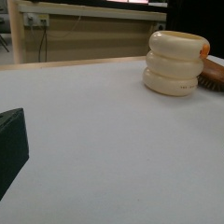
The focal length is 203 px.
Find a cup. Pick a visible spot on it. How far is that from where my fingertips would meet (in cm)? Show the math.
Where the fingertips would meet: pixel (123, 115), depth ≈ 11.2 cm
Cup: pixel (176, 63), depth ≈ 33.4 cm
Ahead = object depth − fingertip depth = 33.4 − 11.2 = 22.2 cm
Right of the fingertips ≈ 10.8 cm
Down from the fingertips ≈ -8.3 cm
Straight-line distance = √(ahead² + right² + down²) = √(22.2² + 10.8² + (-8.3)²) = 26.0 cm
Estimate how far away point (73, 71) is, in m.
0.433
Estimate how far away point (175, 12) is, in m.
1.486
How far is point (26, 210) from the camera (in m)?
0.152
